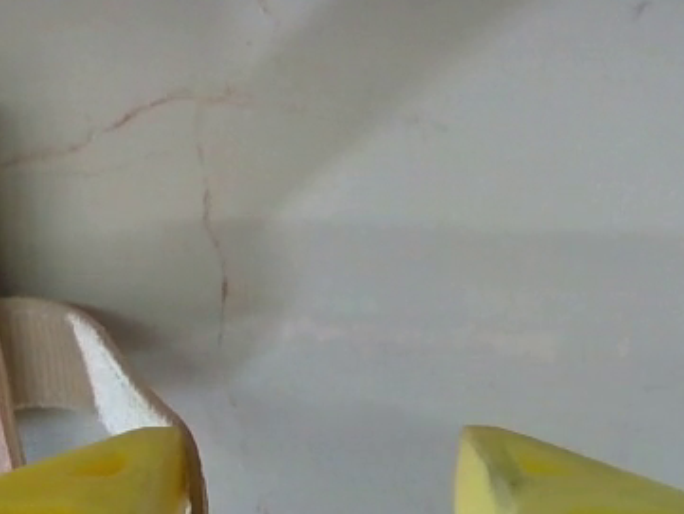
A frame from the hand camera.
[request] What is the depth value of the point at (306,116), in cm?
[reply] 11.9cm.
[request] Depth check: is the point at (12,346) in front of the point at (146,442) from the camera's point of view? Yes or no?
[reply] No.
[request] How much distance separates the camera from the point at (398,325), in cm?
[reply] 13.1cm.
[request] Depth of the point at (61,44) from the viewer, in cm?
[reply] 11.9cm.
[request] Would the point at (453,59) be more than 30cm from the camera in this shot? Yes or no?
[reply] No.
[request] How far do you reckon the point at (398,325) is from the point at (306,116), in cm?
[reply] 3.9cm.
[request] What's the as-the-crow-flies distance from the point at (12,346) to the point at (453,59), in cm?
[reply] 9.1cm.
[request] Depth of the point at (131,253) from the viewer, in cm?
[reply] 13.2cm.
